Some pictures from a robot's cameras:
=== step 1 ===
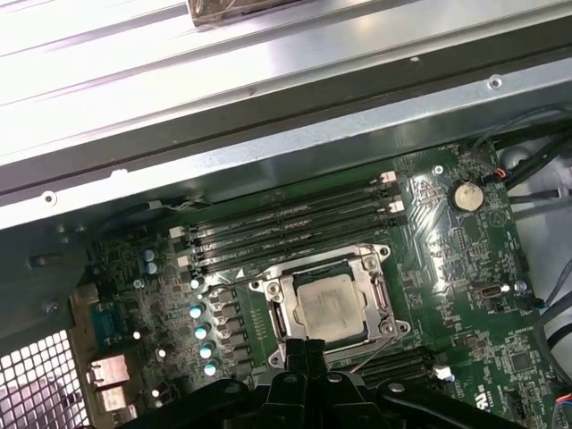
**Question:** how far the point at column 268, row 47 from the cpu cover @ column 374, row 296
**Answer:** 8.1 inches

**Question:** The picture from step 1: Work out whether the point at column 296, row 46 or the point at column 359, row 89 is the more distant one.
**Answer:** The point at column 296, row 46

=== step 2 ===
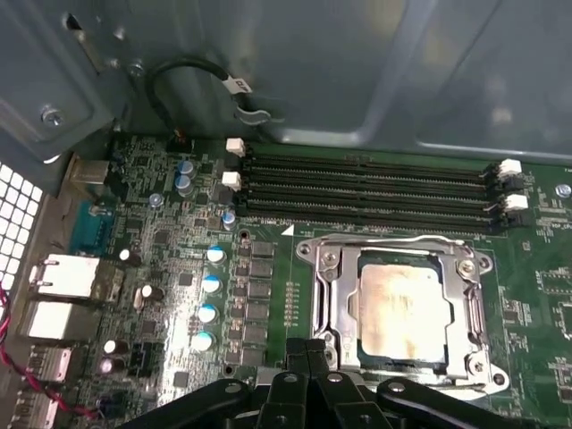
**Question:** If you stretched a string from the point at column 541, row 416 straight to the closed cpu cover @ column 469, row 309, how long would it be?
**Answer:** 2.2 inches

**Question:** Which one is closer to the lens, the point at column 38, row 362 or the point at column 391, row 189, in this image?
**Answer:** The point at column 38, row 362

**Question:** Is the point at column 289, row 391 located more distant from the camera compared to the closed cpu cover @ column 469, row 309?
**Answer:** No

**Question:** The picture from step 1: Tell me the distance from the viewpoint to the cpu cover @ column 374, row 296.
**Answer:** 9.6 inches

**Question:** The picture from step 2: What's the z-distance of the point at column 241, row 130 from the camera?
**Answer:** 7.8 inches

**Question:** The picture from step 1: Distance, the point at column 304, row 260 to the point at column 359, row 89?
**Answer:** 6.4 inches

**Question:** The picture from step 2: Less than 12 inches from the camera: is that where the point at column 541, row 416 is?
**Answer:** Yes

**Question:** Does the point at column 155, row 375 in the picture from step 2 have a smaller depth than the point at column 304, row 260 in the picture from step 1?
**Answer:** Yes

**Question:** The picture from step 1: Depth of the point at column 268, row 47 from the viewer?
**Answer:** 11.0 inches

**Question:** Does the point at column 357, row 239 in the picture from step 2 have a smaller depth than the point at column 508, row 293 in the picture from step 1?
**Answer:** Yes

